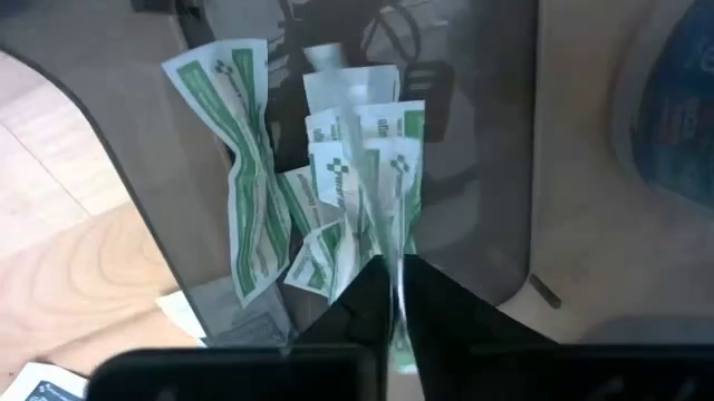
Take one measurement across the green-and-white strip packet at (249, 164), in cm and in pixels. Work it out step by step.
True span ≈ 8.3 cm
Edges: (211, 44), (284, 269)
Span in pixels = √((284 − 211)² + (269 − 44)²) = 237 px
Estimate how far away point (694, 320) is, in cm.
21.2
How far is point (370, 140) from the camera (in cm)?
10.6
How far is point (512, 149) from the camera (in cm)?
14.8
